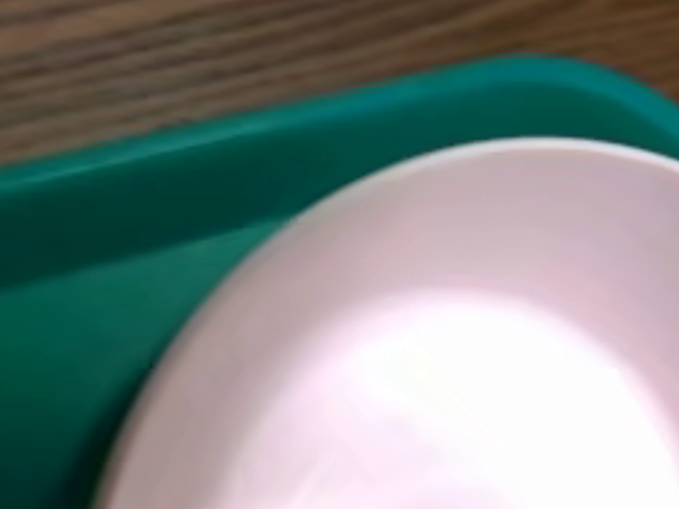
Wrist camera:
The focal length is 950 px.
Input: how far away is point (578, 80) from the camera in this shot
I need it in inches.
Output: 6.7 inches
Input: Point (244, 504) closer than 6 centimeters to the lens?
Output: no
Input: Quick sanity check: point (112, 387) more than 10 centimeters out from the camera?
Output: yes
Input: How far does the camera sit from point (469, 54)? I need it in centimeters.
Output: 17.7 centimeters
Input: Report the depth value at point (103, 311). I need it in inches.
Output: 5.9 inches
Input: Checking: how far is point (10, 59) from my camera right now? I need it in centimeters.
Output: 15.5 centimeters
